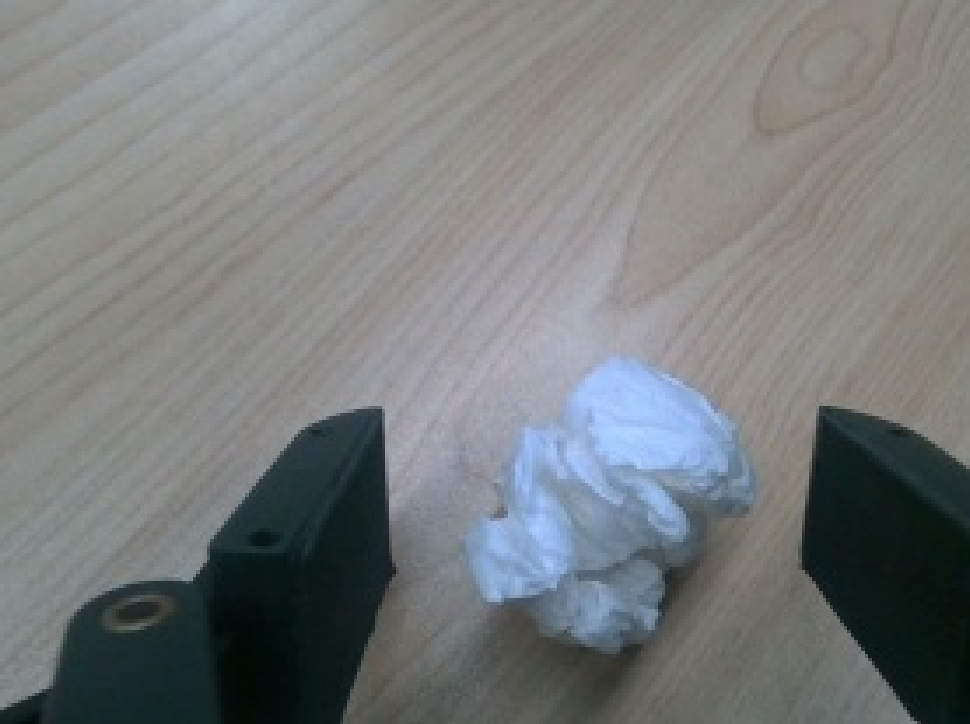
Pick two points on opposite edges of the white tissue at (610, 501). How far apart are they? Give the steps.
Real size ≈ 3.3 cm
Endpoints: (525, 611), (695, 393)
Apparent size = √((695 − 525)² + (611 − 393)²) = 276 px
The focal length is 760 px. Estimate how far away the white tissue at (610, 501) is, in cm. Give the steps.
Depth = focal length × real size ÷ apparent size = 760 × 3.3 ÷ 276 = 9.1 cm
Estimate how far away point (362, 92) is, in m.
0.155
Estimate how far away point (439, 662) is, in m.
0.113
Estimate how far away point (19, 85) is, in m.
0.148
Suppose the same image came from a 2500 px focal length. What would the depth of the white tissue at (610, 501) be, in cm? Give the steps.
Depth = focal length × real size ÷ apparent size = 2500 × 3.3 ÷ 276 = 29.9 cm
